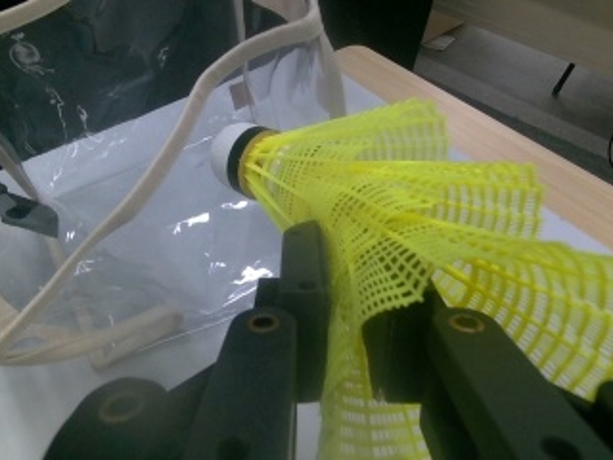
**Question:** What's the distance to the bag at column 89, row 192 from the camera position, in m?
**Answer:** Estimated at 0.413 meters.

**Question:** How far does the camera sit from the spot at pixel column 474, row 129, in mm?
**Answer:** Looks like 489 millimeters.

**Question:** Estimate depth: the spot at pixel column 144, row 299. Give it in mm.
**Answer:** Depth: 330 millimeters.

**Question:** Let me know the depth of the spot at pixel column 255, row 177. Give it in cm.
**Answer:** Maybe 14.0 centimeters.

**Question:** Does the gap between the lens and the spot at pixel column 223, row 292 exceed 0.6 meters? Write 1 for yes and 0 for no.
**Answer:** 0

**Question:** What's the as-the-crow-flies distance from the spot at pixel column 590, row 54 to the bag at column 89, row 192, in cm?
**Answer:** Around 148.8 centimeters, point to point.

